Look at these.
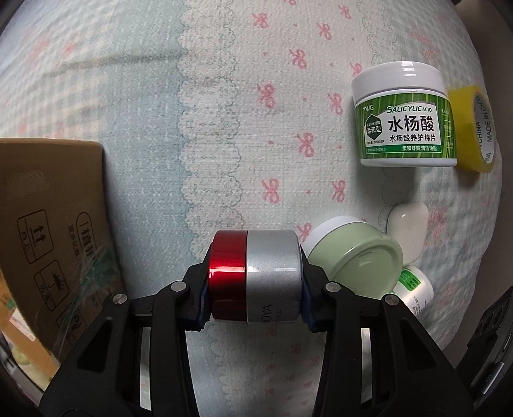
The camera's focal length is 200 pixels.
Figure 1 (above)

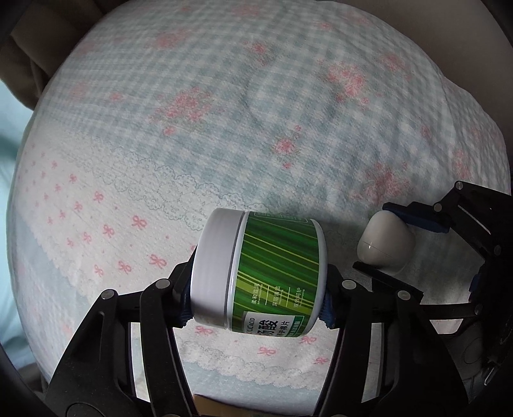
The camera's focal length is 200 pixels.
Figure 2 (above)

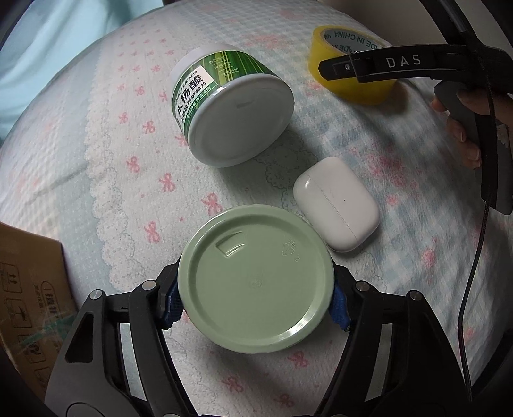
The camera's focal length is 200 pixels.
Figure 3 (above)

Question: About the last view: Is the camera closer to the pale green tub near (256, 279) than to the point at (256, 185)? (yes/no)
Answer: yes

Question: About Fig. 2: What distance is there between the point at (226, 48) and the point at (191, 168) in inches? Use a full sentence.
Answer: From the point at (226, 48) to the point at (191, 168) it is 5.2 inches.

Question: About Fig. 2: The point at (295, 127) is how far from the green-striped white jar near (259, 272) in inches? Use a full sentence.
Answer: Measured in 3D, the distance from the green-striped white jar near (259, 272) to the point at (295, 127) is 4.8 inches.

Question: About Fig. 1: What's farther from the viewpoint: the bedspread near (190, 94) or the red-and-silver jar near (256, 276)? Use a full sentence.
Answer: Of the bedspread near (190, 94) and the red-and-silver jar near (256, 276), the one sitting further away is the bedspread.

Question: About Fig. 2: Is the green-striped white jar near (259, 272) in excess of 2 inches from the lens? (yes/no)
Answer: yes

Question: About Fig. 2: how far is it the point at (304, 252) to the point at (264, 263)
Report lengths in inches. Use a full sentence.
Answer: The vector from the point at (304, 252) to the point at (264, 263) has a length of 0.7 inches.

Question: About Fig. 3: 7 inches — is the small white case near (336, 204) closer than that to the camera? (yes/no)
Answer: yes

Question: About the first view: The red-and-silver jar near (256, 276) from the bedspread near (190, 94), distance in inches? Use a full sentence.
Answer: A straight line from the red-and-silver jar near (256, 276) to the bedspread near (190, 94) would be 4.3 inches long.

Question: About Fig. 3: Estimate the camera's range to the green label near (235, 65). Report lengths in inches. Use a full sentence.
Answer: Relative to the camera, the green label near (235, 65) sits at a depth of 3.2 inches.

